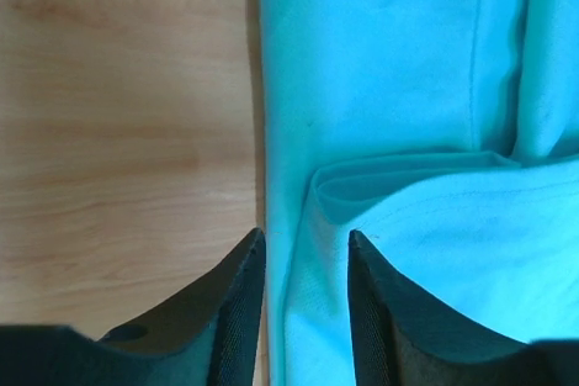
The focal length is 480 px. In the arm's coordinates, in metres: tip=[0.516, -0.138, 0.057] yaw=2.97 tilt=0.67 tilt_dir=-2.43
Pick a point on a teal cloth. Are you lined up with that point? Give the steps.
Teal cloth: at (463, 30)
Where the gripper would land if lowered vertically: (260, 200)
Error right in the image ≈ 0.083 m
Error up in the image ≈ 0.060 m
Image right, in the arm's axes = (cos(yaw), sin(yaw)) = (cos(2.97), sin(2.97)) = (-0.985, 0.171)
Image up, in the arm's axes = (-sin(yaw), cos(yaw)) = (-0.171, -0.985)
Move = error right · image right + error up · image up = 0.083 · (-0.985, 0.171) + 0.060 · (-0.171, -0.985) = (-0.092, -0.045) m
Target = tip + move = (0.516, -0.138) + (-0.092, -0.045) = (0.424, -0.183) m
Distance to move = √((-0.092)² + (-0.045)²) = 0.102 m
Lined up (within 0.02 m)? 0.102 ≥ 0.02, so no
